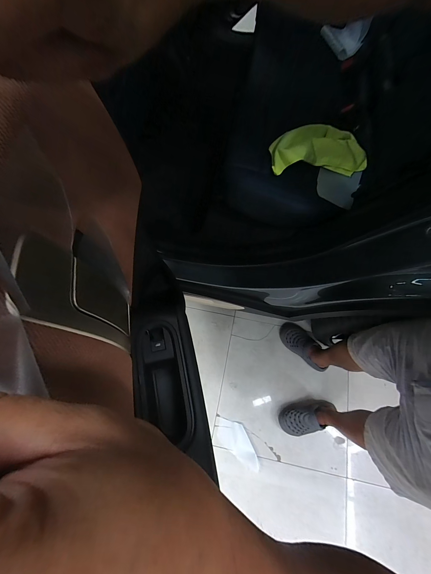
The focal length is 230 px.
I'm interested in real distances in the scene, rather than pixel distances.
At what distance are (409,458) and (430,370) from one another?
0.20m

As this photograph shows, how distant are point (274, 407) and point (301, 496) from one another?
350 mm

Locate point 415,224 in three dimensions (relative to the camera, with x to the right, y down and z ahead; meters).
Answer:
(0.433, -0.135, 0.500)

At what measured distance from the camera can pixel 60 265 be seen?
0.491 ft

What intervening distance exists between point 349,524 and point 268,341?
2.617ft

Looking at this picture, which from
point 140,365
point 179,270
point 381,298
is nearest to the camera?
point 140,365

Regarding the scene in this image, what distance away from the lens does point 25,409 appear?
0.231 feet

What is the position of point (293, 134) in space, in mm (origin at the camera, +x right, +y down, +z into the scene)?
(238, -468, 708)

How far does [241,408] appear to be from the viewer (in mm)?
1075

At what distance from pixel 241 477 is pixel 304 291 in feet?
2.83

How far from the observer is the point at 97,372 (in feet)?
0.52

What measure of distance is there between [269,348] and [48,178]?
115.1 cm

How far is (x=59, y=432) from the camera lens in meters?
0.07

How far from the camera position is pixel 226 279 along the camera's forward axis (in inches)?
33.40

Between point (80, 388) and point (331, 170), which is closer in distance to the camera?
point (80, 388)

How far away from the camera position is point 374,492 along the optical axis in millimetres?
988

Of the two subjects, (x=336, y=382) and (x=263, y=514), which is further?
(x=336, y=382)

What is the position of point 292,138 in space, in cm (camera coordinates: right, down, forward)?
(23.2, -44.9, 69.9)

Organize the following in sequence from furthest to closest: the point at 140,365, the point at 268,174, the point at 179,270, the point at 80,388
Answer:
the point at 179,270 → the point at 268,174 → the point at 140,365 → the point at 80,388

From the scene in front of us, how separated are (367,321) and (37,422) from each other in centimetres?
80.4

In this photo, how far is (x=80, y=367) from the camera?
5.62 inches

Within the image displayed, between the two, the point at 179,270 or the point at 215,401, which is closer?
the point at 179,270

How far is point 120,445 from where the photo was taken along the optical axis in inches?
2.75
